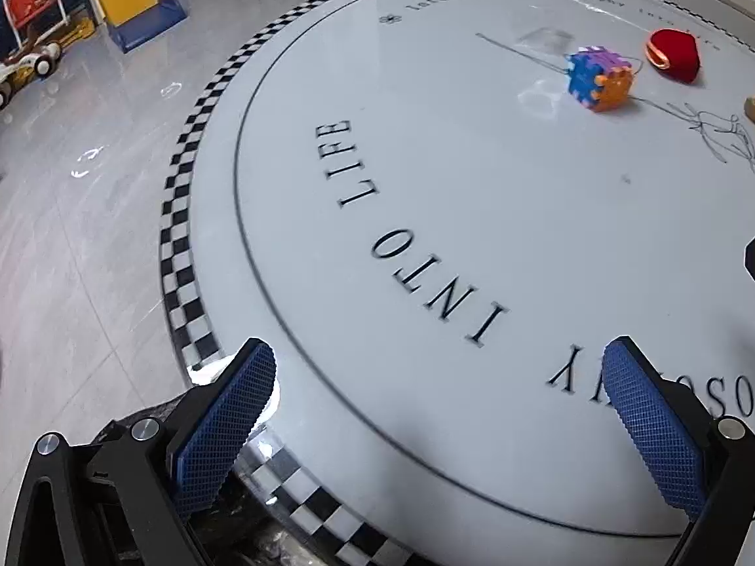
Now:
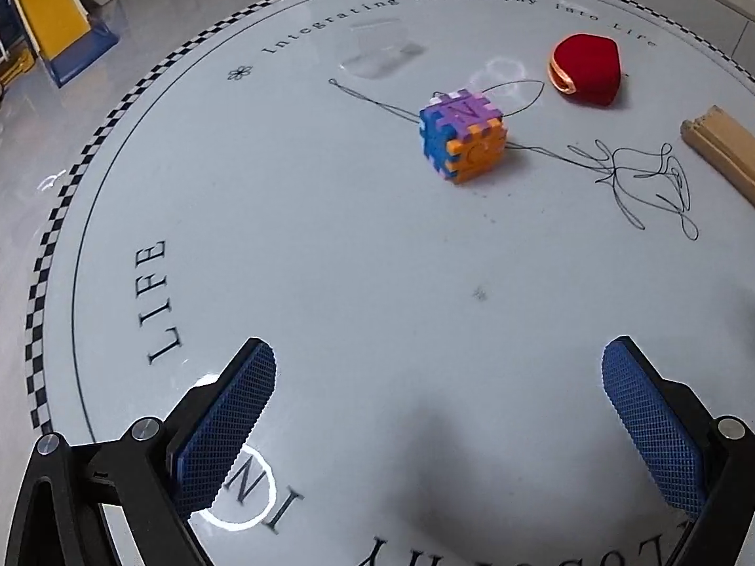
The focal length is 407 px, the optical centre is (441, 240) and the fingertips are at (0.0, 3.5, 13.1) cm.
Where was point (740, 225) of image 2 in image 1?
out of view
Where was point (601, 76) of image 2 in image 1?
[687, 59]
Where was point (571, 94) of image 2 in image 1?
[665, 70]
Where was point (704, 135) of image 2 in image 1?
out of view
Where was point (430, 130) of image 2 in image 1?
[580, 69]
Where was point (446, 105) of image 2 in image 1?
[592, 53]
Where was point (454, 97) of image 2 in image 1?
[595, 49]
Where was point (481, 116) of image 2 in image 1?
[617, 63]
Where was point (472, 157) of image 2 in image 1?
[609, 92]
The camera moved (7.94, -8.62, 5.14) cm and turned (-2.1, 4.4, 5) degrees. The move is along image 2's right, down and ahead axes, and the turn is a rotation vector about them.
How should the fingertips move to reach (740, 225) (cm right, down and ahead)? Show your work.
Match in image 1: out of view, so can't triangulate
Depth ≈ 24.3 cm
Right of the camera ≈ 22.4 cm
Down from the camera ≈ -1.1 cm
From the fingertips = (right, down, depth) - fingertips = (22.4, -1.1, 24.3) - (0.0, 3.5, 13.1) = (22.4, -4.6, 11.2) cm
Would closing now pinch that exact spot? no
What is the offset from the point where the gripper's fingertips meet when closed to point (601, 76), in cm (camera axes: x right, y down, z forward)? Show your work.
Match in image 1: (687, 59)
Lens distortion: too large to triangulate
Depth ≈ 28.0 cm
Right of the camera ≈ 12.5 cm
Down from the camera ≈ -12.7 cm
From the fingertips = (right, down, depth) - fingertips = (12.5, -12.7, 28.0) - (0.0, 3.5, 13.1) = (12.5, -16.2, 14.9) cm
Would closing now pinch that exact spot? no
